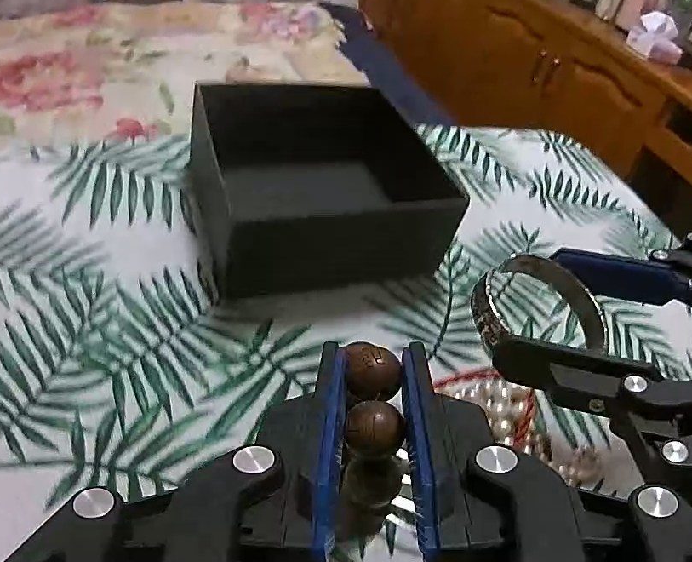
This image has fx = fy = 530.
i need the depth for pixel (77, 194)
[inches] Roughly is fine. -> 11 in.
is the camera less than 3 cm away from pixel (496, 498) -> Nope.
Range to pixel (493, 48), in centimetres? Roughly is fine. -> 153 cm.
